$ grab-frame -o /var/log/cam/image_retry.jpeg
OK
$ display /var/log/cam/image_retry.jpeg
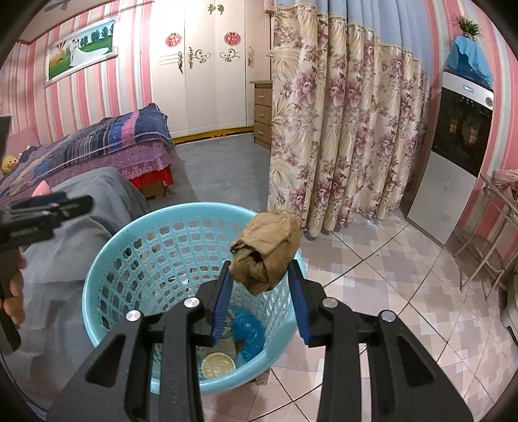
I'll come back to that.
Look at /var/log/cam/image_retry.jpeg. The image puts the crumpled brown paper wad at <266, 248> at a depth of 10.5 cm.
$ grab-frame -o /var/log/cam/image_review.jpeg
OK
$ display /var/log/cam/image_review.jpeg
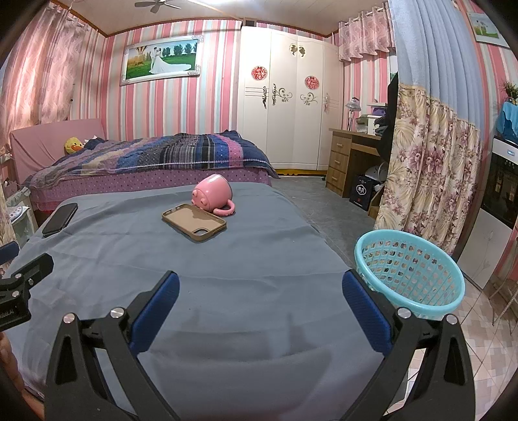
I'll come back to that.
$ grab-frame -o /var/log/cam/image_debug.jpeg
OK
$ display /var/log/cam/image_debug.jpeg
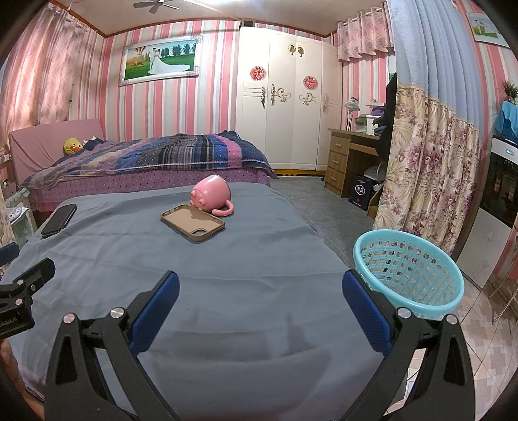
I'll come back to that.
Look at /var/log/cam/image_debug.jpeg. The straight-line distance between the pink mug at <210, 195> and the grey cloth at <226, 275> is 20.4 cm.
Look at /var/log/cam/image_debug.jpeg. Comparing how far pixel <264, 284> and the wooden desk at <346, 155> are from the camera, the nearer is pixel <264, 284>.
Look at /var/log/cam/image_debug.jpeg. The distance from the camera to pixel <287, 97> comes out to 233.8 cm.
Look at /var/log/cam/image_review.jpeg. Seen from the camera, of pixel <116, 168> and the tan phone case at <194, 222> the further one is pixel <116, 168>.
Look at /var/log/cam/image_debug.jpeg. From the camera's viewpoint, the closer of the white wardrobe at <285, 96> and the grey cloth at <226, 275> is the grey cloth.
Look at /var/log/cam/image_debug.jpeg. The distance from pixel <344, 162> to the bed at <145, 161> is 187.3 cm.
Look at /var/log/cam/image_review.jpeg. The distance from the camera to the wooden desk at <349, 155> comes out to 188.6 cm.
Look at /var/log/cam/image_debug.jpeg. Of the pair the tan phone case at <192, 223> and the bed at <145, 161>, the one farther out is the bed.
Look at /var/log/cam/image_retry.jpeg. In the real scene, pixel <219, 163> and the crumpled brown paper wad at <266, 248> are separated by 173.3 cm, point to point.
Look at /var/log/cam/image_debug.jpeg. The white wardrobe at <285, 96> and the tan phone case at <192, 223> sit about 253.5 cm from each other.
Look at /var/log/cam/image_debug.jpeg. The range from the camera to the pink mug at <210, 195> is 41.7 cm.
